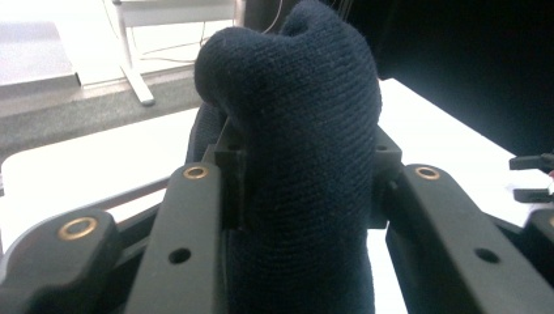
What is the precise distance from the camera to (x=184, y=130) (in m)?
0.498

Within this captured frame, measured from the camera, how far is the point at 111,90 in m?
1.581

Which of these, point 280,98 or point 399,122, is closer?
point 280,98

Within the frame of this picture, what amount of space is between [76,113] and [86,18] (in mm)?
497

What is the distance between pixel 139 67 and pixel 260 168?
1.989 m

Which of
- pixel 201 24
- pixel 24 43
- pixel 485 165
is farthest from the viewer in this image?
pixel 201 24

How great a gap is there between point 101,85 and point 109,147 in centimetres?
142.2

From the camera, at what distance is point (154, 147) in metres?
0.455

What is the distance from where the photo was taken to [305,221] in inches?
3.03

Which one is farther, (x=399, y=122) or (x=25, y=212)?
(x=399, y=122)

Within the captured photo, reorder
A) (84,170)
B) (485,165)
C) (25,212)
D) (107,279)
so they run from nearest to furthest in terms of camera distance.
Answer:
(107,279), (25,212), (84,170), (485,165)

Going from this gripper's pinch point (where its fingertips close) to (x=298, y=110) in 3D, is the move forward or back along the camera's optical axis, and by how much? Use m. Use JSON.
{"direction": "back", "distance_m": 0.033}

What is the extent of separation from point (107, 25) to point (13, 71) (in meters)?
0.495

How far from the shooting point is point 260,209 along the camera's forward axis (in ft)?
0.262

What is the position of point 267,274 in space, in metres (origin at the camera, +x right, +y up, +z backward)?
(-0.003, -0.034, -0.081)

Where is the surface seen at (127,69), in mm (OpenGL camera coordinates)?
(-901, 525, -1696)

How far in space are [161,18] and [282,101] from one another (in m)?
1.964

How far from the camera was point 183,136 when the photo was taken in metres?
0.484

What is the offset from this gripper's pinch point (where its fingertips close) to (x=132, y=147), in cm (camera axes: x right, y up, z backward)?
(-23.3, 1.1, -33.9)

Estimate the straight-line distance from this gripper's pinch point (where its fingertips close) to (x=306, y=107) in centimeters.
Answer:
3.4

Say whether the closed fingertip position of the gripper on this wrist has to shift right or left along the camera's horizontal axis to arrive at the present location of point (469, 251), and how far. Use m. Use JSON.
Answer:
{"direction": "right", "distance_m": 0.034}

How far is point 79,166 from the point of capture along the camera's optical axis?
403mm

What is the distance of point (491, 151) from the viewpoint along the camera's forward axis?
0.582m

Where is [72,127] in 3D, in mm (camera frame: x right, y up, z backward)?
(-973, 141, -1337)

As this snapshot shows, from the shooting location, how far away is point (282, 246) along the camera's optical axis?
79 millimetres

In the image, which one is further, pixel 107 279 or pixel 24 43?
pixel 24 43
